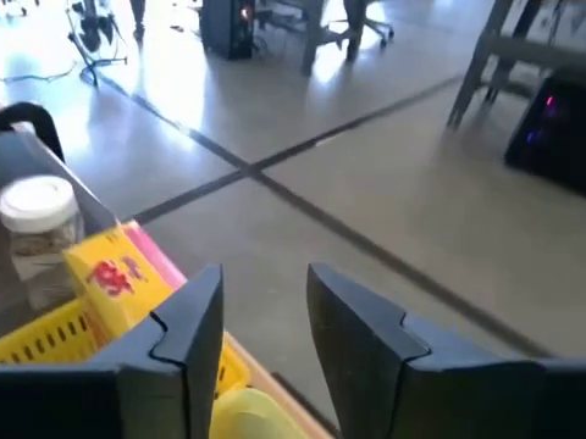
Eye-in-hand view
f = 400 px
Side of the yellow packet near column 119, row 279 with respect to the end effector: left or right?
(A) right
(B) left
B
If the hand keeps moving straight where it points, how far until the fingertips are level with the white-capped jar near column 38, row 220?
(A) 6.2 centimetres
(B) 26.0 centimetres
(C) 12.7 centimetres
C
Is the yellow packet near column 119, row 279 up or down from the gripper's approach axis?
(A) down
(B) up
A
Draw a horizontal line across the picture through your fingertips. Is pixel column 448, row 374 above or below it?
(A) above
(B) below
B
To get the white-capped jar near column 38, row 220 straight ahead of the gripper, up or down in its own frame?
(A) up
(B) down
B
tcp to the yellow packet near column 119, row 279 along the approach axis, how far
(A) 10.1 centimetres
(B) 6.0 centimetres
B
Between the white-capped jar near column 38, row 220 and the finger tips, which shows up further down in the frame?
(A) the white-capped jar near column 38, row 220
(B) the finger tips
B
